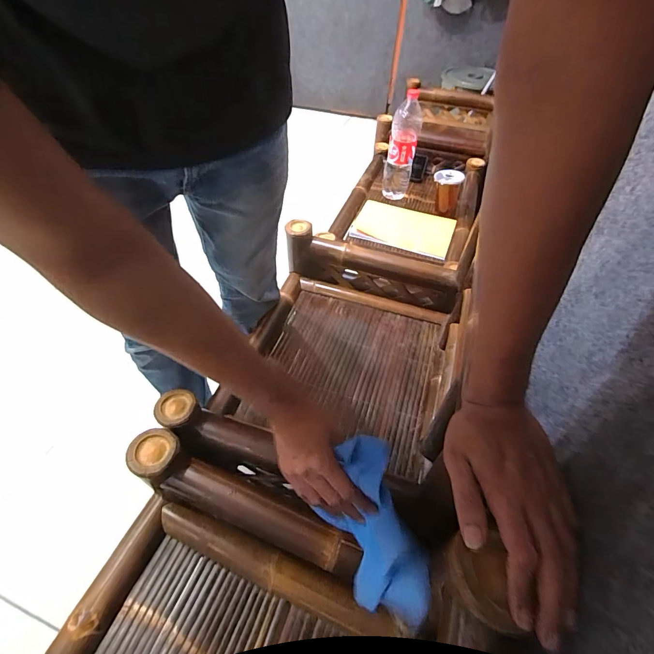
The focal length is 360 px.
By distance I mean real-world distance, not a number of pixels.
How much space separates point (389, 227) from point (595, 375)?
2.907 ft

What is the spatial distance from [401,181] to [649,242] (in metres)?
1.003

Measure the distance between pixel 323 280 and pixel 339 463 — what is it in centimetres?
67.8

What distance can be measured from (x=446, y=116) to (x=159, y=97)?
175.2 cm

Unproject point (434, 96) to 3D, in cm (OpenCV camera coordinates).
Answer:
(52.9, -113.8, 178.8)

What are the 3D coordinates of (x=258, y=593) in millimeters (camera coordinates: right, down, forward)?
(-105, 409, 556)

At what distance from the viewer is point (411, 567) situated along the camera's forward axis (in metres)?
0.375

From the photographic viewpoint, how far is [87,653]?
1.629 feet

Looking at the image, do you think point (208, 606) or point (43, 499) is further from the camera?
point (43, 499)

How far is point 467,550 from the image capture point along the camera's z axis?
292 mm

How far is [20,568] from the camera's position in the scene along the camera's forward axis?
0.856m

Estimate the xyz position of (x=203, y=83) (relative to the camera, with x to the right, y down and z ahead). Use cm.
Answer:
(-14.5, -28.5, 42.5)

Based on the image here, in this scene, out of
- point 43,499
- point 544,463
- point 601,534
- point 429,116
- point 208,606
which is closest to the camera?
point 601,534

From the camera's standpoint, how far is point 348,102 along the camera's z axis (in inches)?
96.77

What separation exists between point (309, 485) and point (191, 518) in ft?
0.899

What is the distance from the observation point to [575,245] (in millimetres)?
250

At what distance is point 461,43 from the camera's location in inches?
78.14

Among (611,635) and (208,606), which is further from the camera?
(208,606)

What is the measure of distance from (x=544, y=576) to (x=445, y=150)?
4.987ft

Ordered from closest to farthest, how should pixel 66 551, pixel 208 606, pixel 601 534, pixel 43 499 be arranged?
pixel 601 534 < pixel 208 606 < pixel 66 551 < pixel 43 499

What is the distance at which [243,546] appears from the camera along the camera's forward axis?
1.880ft

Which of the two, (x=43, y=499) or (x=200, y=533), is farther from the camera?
(x=43, y=499)

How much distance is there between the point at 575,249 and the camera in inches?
9.92
